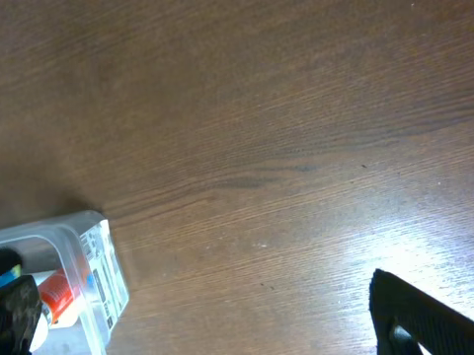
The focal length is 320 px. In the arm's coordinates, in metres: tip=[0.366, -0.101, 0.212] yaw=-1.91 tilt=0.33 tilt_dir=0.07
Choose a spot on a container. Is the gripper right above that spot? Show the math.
Container: pixel (64, 242)
Going straight down, the gripper lands at: (224, 183)
Gap right in the picture: about -0.114 m
Gap up in the picture: about -0.034 m
Picture right, in the arm's axes = (cos(yaw), sin(yaw)) = (cos(-1.91), sin(-1.91)) = (-0.333, -0.943)
Picture up, in the arm's axes = (-sin(yaw), cos(yaw)) = (0.943, -0.333)
Move = gap right * picture right + gap up * picture up = -0.114 * (-0.333, -0.943) + (-0.034) * (0.943, -0.333) = (0.006, 0.119) m
New position = tip + move = (0.366, -0.101) + (0.006, 0.119) = (0.372, 0.018) m
Length of the move = sqrt(0.006^2 + 0.119^2) = 0.119 m
Lined up (within 0.02 m)? 0.119 >= 0.02, so no
